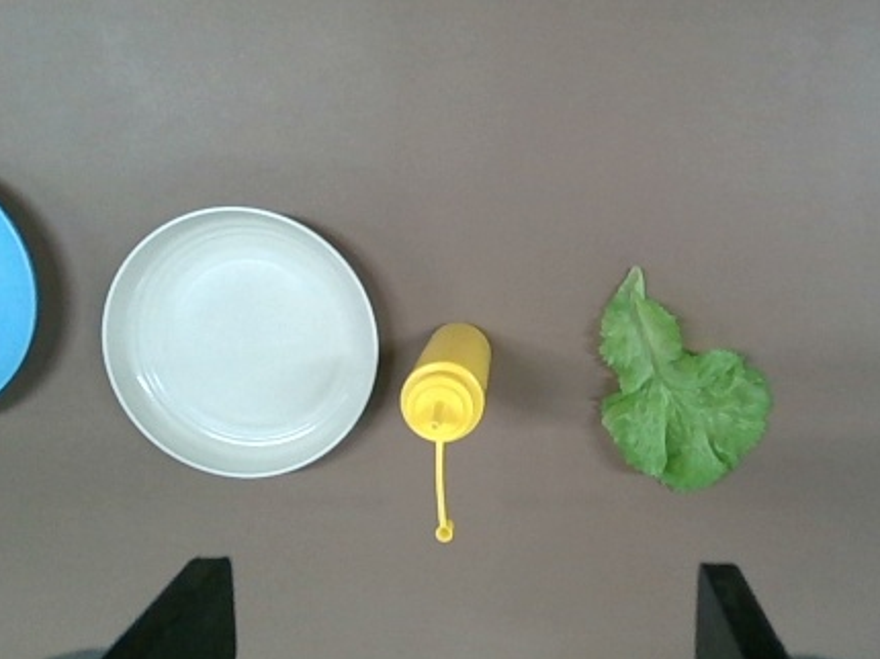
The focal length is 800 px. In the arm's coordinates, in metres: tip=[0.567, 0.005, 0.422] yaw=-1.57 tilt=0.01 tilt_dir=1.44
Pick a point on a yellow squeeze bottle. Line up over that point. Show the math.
Yellow squeeze bottle: at (445, 391)
Going straight down, the gripper lands at: (512, 309)
Gap right in the picture ≈ -0.034 m
Gap up in the picture ≈ -0.026 m
Picture right, in the arm's axes = (cos(yaw), sin(yaw)) = (cos(-1.57), sin(-1.57)) = (0.001, -1.000)
Picture up, in the arm's axes = (-sin(yaw), cos(yaw)) = (1.000, 0.001)
Move = gap right · picture right + gap up · picture up = -0.034 · (0.001, -1.000) + (-0.026) · (1.000, 0.001) = (-0.026, 0.034) m
Goal = tip + move = (0.567, 0.005) + (-0.026, 0.034) = (0.541, 0.039) m
Length of the move = √((-0.026)² + 0.034²) = 0.043 m
Lined up before moving (within 0.02 m)? 0.043 ≥ 0.02, so no
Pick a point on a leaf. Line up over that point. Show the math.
Leaf: at (686, 414)
Going straight down, the gripper lands at: (512, 309)
Gap right in the picture ≈ 0.128 m
Gap up in the picture ≈ -0.079 m
Picture right, in the arm's axes = (cos(yaw), sin(yaw)) = (cos(-1.57), sin(-1.57)) = (0.001, -1.000)
Picture up, in the arm's axes = (-sin(yaw), cos(yaw)) = (1.000, 0.001)
Move = gap right · picture right + gap up · picture up = 0.128 · (0.001, -1.000) + (-0.079) · (1.000, 0.001) = (-0.079, -0.128) m
Goal = tip + move = (0.567, 0.005) + (-0.079, -0.128) = (0.488, -0.123) m
Length of the move = √((-0.079)² + (-0.128)²) = 0.150 m
Lined up before moving (within 0.02 m)? 0.150 ≥ 0.02, so no
